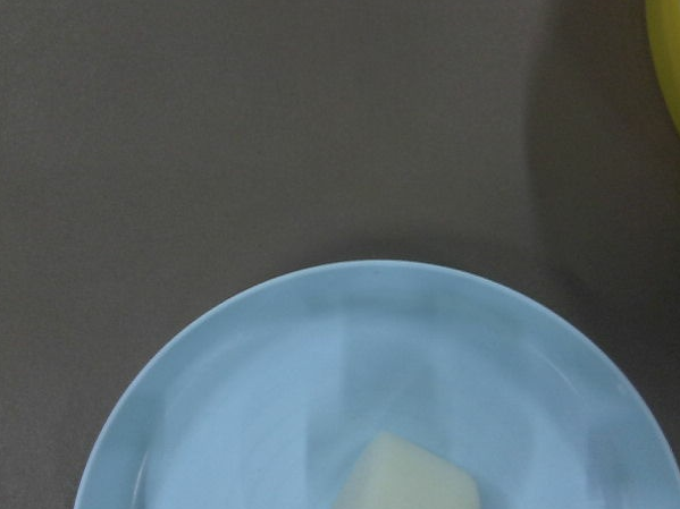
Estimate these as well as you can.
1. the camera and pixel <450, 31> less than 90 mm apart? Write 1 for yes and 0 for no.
0
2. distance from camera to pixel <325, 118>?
roughly 184 mm
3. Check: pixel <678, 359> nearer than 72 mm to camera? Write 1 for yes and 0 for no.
0
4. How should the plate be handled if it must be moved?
It should be gripped by its rim and kept level so that whatever rests on it does not slide off.
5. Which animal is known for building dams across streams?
The beaver is known for building dams across streams.
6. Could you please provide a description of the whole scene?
A light blue round plate, cut off by the lower edge of the photo, rests on a plain grey-brown surface. A pale, whitish piece with angular sides lies on the plate. Part of a yellow curved object is visible at the upper right, and soft shadows fall across the surface.
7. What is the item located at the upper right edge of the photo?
A yellow, curved object, partly visible
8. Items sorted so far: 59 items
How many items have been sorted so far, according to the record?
According to the record, 59 items have been sorted so far.
